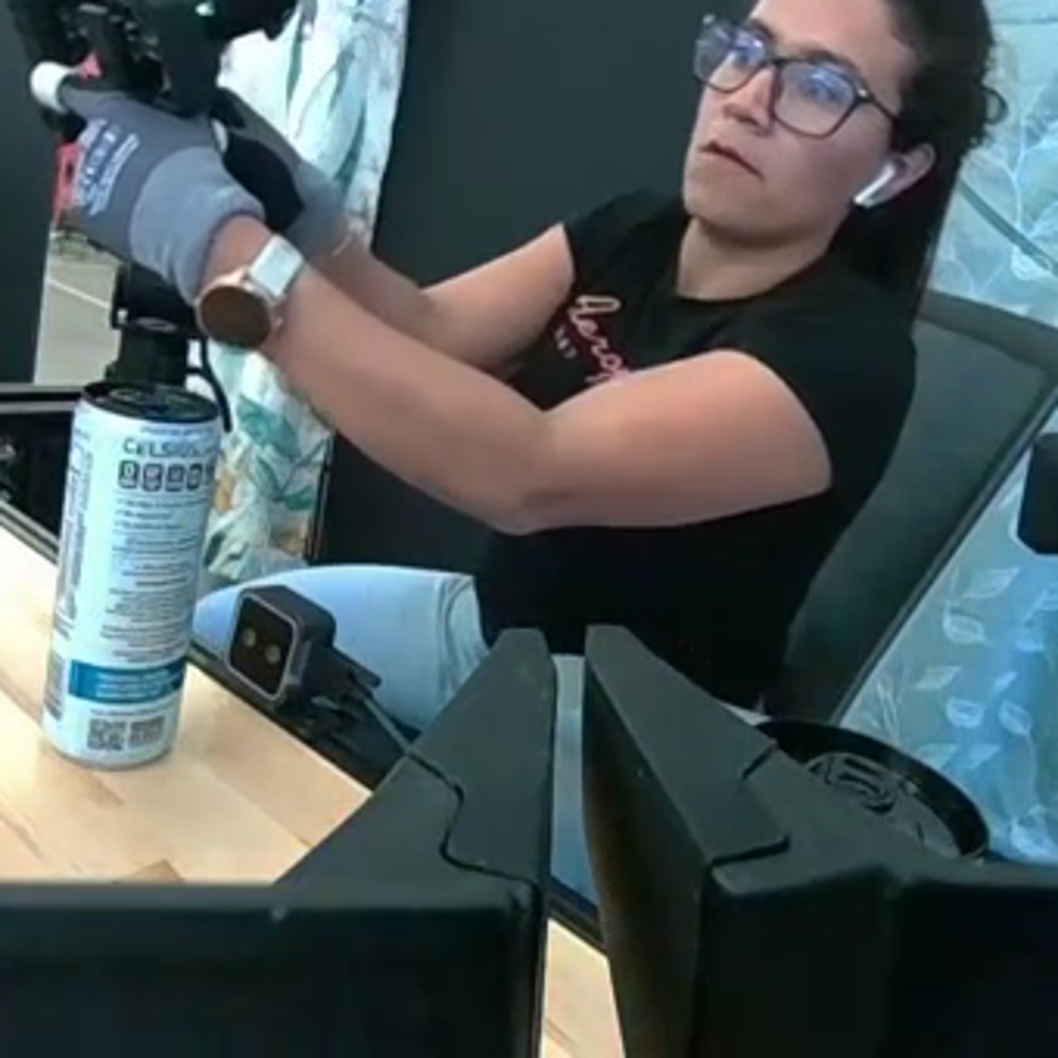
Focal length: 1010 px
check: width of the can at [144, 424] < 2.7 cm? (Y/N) N
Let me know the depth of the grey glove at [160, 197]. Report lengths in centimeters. approx. 41.7 cm
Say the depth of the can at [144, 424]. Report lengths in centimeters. approx. 39.3 cm
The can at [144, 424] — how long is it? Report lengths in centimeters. approx. 16.3 cm
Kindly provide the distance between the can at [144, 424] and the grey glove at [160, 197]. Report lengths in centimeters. approx. 9.9 cm
